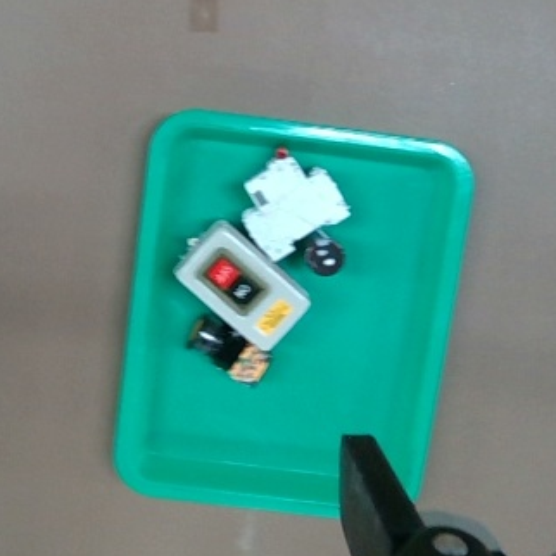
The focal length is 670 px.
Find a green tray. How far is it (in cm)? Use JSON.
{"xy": [204, 439], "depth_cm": 59.3}
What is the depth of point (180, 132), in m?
0.543
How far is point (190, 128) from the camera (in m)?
0.543
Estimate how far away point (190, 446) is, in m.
0.594
